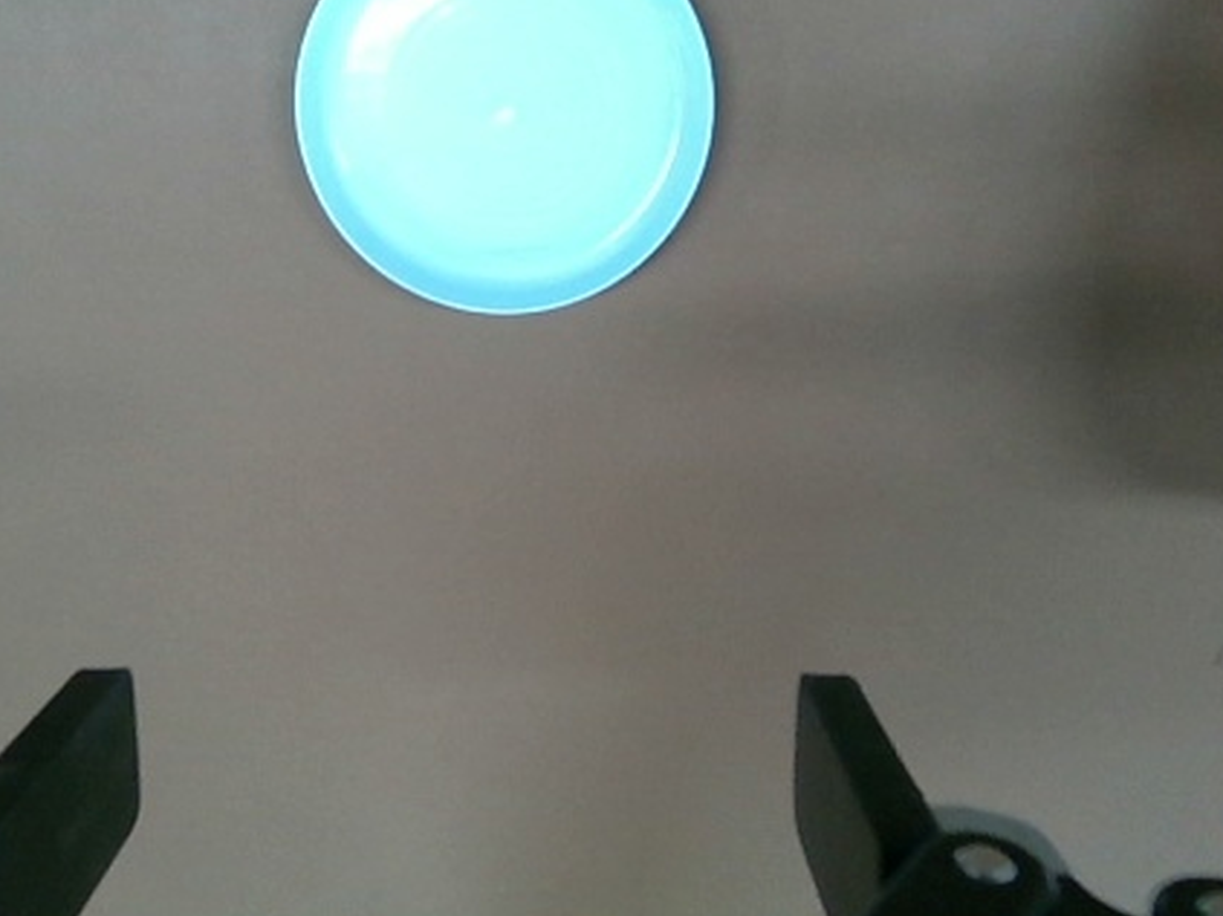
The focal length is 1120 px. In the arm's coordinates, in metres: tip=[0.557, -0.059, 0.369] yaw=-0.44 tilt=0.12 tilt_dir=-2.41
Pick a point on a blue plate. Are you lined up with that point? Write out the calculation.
Blue plate: at (504, 82)
Spot straight below the gripper: (549, 292)
Gap right in the picture ~ -0.019 m
Gap up in the picture ~ 0.096 m
Picture right, in the arm's axes = (cos(yaw), sin(yaw)) = (cos(-0.44), sin(-0.44)) = (0.905, -0.426)
Picture up, in the arm's axes = (-sin(yaw), cos(yaw)) = (0.426, 0.905)
Move = gap right * picture right + gap up * picture up = -0.019 * (0.905, -0.426) + 0.096 * (0.426, 0.905) = (0.024, 0.095) m
New position = tip + move = (0.557, -0.059) + (0.024, 0.095) = (0.581, 0.036) m
Length of the move = sqrt(0.024**2 + 0.095**2) = 0.098 m
Lined up (within 0.02 m)? 0.098 >= 0.02, so no
